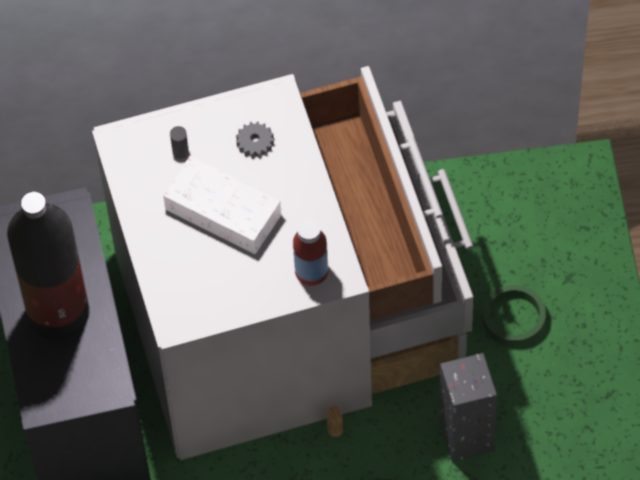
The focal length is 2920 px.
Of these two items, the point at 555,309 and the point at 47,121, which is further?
the point at 47,121

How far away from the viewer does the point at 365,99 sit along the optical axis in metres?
4.200

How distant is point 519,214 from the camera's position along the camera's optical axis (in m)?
4.483

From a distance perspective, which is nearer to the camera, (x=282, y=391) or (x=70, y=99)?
(x=282, y=391)

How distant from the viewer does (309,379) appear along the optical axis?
4195 millimetres

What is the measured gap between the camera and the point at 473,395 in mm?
4124

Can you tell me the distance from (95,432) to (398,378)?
1.642 ft

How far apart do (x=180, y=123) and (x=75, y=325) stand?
13.12 inches

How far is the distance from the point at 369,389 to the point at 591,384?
1.102 feet

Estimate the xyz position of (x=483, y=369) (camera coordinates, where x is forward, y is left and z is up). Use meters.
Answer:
(4.143, -0.232, -0.184)

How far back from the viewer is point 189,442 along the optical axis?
4257 mm

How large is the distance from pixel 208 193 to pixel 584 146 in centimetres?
75.1

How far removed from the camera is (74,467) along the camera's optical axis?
414.4 centimetres

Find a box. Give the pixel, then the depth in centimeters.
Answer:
(222, 205), 404.0 centimeters

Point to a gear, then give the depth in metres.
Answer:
(251, 134), 4.125 metres

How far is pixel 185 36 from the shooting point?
15.076 ft

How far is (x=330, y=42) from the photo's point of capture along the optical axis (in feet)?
15.302

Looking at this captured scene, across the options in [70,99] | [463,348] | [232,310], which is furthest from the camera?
[70,99]

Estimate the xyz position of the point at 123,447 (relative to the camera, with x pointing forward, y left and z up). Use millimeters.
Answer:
(4124, 277, -293)
